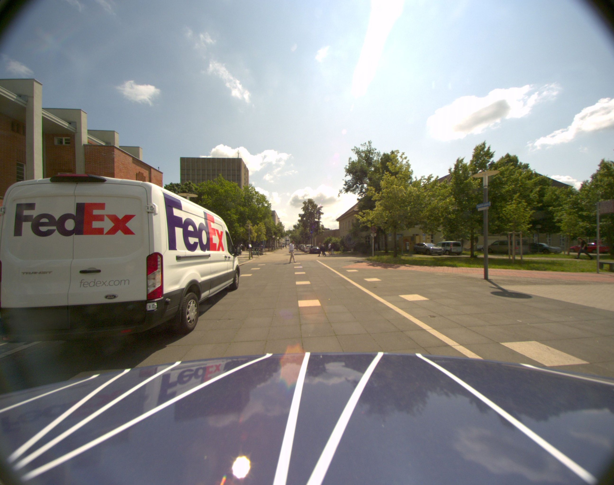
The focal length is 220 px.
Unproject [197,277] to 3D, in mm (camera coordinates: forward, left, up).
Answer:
(4272, 2199, -651)

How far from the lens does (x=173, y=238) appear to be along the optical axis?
11.6 feet

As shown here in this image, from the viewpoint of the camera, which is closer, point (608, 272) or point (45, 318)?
point (45, 318)

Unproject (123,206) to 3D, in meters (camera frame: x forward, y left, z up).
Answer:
(2.87, 2.46, 0.51)

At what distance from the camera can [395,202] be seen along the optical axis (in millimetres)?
16429

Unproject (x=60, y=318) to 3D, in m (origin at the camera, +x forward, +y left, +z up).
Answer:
(2.63, 3.02, -0.90)

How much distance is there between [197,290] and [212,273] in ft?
3.06

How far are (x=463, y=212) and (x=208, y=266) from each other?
20.4 meters

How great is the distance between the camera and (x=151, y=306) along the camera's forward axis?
294 cm

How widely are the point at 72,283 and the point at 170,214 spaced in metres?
1.45

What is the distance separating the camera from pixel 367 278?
9.61 metres

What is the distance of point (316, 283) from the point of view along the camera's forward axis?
29.0ft

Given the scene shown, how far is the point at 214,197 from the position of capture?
50032 millimetres

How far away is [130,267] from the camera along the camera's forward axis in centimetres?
282

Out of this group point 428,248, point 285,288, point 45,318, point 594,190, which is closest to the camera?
point 45,318

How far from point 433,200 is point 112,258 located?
20.1 m

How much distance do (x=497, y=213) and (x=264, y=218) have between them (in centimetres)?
4936

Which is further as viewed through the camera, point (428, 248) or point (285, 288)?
point (428, 248)

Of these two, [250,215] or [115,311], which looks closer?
[115,311]

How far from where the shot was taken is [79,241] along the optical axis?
9.05 ft

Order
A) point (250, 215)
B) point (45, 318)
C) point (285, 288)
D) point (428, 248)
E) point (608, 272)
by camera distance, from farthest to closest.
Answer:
point (250, 215), point (428, 248), point (608, 272), point (285, 288), point (45, 318)

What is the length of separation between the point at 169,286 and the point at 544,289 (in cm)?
1015

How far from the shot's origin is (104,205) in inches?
111
